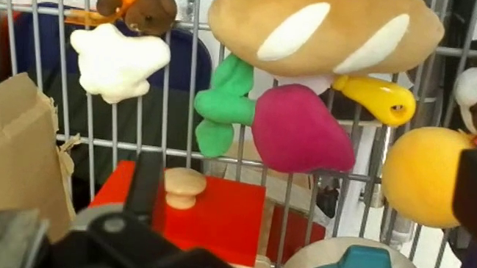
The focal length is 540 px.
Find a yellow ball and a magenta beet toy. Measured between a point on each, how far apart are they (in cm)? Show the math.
Yellow ball: pixel (426, 176), depth ≈ 33.8 cm
Magenta beet toy: pixel (300, 128), depth ≈ 35.0 cm
Difference in the image plane ≈ 8.2 cm
Depth difference = 35.0 - 33.8 = 1.2 cm
Total distance = sqrt(difference in the image plane^2 + depth difference^2) = sqrt(8.2^2 + 1.2^2) = 8.3 cm
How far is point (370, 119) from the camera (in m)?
0.389
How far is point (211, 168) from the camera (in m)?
0.431
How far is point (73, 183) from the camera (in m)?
0.458
